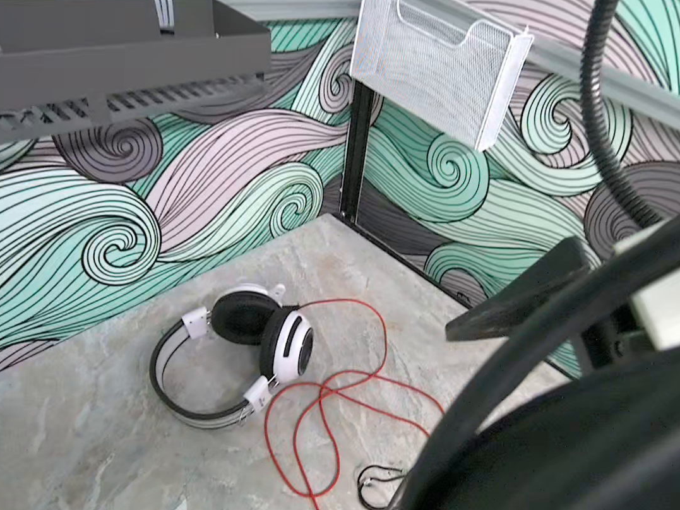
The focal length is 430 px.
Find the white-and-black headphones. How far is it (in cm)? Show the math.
Pixel: (250, 317)
Edges: (164, 403), (297, 309)
Apparent size = √((297 - 164)² + (403 - 309)²) = 163 px
Physical size ≈ 21.5 cm
Depth = focal length · physical size / apparent size = 430 · 21.5 / 163 = 56.7 cm
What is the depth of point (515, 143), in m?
0.714
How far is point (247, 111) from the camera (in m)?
0.683
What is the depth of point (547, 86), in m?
0.647
